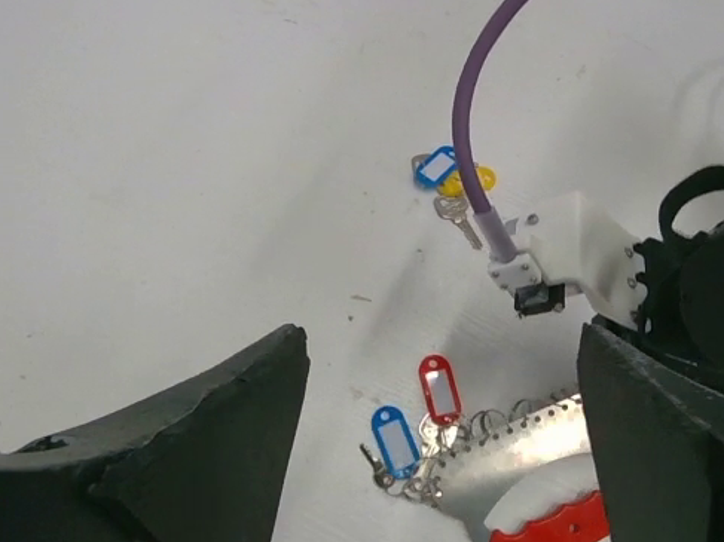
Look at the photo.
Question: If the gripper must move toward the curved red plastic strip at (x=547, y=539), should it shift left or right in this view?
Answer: right

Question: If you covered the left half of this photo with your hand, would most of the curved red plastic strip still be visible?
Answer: yes

